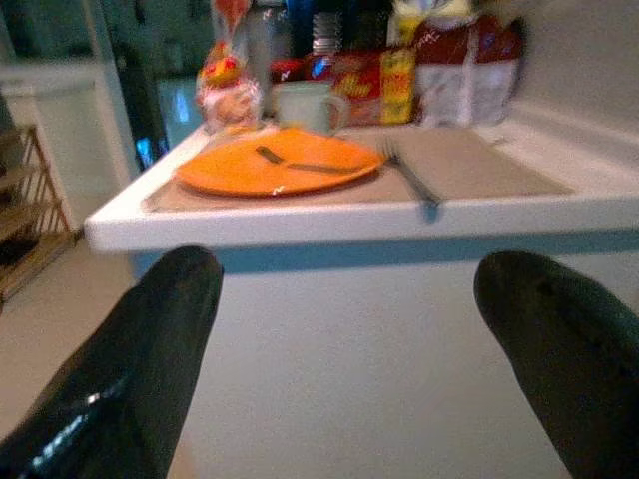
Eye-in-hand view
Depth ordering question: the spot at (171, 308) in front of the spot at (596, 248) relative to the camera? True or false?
True.
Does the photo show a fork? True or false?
True.
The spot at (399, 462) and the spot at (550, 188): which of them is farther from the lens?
spot at (399, 462)
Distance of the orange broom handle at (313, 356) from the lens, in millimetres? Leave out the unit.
Not found.
